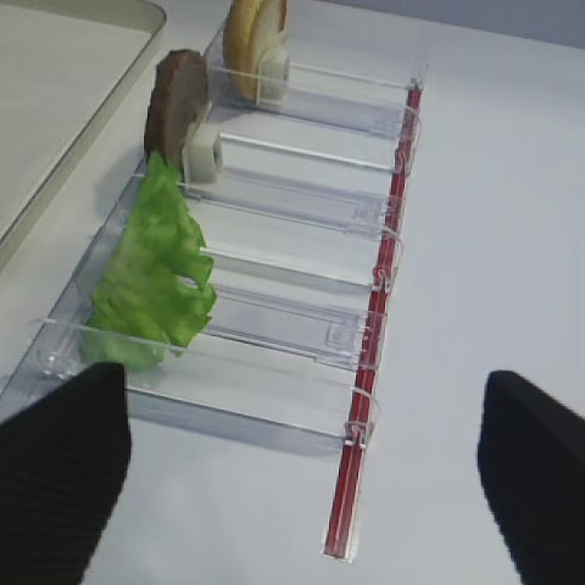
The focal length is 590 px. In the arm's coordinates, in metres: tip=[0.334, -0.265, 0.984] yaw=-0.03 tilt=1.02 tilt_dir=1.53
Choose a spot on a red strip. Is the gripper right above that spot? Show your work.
Red strip: at (349, 480)
Where the gripper would land: (294, 577)
Gap right in the picture: about 0.027 m
Gap up in the picture: about 0.045 m
Picture right, in the arm's axes = (cos(yaw), sin(yaw)) = (cos(-0.03), sin(-0.03)) = (1.000, -0.030)
Picture up, in the arm's axes = (-sin(yaw), cos(yaw)) = (0.030, 1.000)
Move = gap right * picture right + gap up * picture up = 0.027 * (1.000, -0.030) + 0.045 * (0.030, 1.000) = (0.028, 0.044) m
New position = tip + move = (0.334, -0.265) + (0.028, 0.044) = (0.362, -0.221) m
Length of the move = sqrt(0.028^2 + 0.044^2) = 0.052 m
Lined up (within 0.02 m)? 0.052 >= 0.02, so no
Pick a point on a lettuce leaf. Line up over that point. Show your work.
Lettuce leaf: at (154, 293)
Where the gripper would land: (294, 577)
Gap right in the picture: about -0.076 m
Gap up in the picture: about 0.120 m
Picture right, in the arm's axes = (cos(yaw), sin(yaw)) = (cos(-0.03), sin(-0.03)) = (1.000, -0.030)
Picture up, in the arm's axes = (-sin(yaw), cos(yaw)) = (0.030, 1.000)
Move = gap right * picture right + gap up * picture up = -0.076 * (1.000, -0.030) + 0.120 * (0.030, 1.000) = (-0.072, 0.122) m
New position = tip + move = (0.334, -0.265) + (-0.072, 0.122) = (0.262, -0.143) m
Length of the move = sqrt((-0.072)^2 + 0.122^2) = 0.142 m
Lined up before moving (within 0.02 m)? 0.142 >= 0.02, so no
